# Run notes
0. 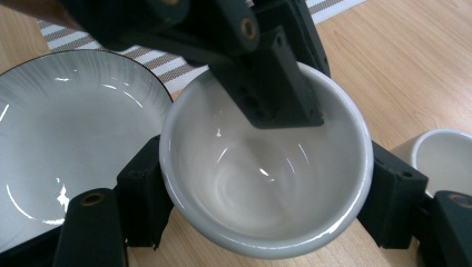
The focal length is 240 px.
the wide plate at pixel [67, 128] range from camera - 8.4 inches
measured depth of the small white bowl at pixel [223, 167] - 3.8 inches
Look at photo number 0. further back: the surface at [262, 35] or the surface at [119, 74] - the surface at [119, 74]
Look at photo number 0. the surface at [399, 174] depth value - 2.6 inches
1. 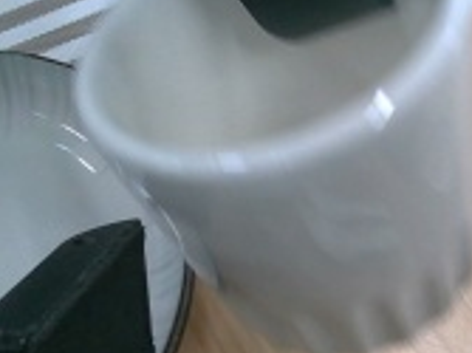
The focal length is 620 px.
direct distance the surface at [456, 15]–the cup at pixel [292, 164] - 1.3 inches
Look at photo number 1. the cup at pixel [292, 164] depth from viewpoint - 3.0 inches
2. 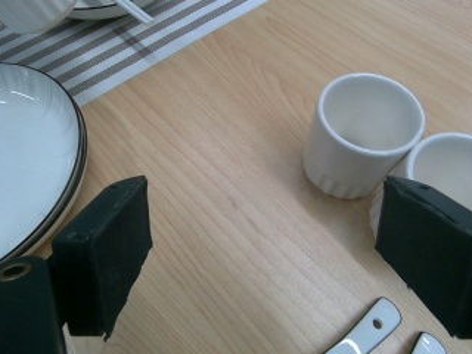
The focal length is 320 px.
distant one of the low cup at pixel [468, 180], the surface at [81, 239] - the low cup at pixel [468, 180]
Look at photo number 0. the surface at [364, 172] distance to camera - 2.7 inches
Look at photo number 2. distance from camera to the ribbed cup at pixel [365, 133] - 9.2 inches
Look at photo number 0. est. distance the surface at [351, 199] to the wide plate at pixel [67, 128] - 9.2 inches
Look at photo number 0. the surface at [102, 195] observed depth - 2.6 inches
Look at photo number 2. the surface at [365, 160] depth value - 7.1 inches
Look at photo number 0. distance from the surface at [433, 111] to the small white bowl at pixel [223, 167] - 10.3 inches
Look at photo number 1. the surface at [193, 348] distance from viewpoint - 8.9 inches
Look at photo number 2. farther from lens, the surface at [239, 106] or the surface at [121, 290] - the surface at [239, 106]
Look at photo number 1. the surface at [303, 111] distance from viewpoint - 5.0 inches
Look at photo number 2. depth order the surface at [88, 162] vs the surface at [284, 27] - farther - the surface at [284, 27]
